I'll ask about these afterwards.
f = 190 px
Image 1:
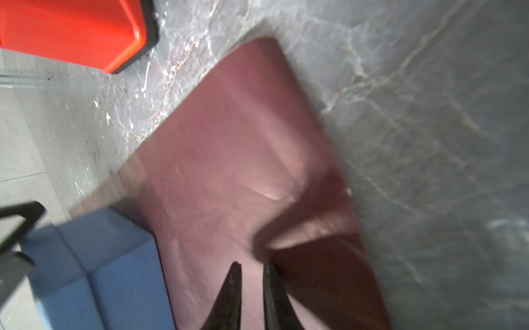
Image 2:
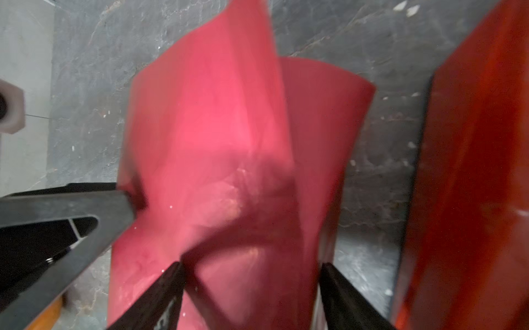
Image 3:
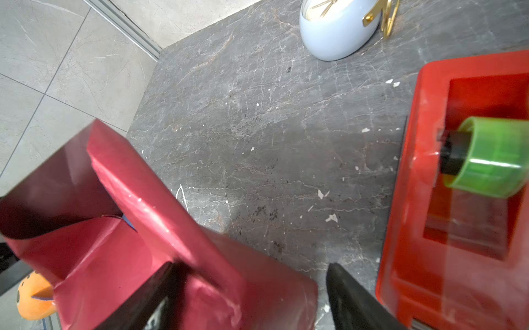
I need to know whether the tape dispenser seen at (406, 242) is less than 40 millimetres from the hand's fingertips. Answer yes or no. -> No.
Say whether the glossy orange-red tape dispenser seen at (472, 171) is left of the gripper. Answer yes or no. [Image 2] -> No.
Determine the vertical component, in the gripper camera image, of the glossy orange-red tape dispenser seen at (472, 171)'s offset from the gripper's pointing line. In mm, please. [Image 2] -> According to the wrist camera, the glossy orange-red tape dispenser seen at (472, 171) sits relative to the claw's center line at 59 millimetres up.
